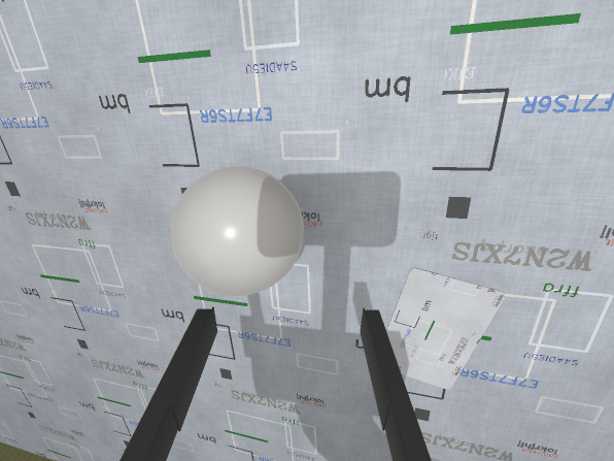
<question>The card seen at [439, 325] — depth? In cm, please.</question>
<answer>17.9 centimeters</answer>
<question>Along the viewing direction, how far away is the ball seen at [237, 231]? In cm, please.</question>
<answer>11.7 centimeters</answer>
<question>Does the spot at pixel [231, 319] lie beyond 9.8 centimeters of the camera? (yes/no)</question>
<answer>Yes</answer>
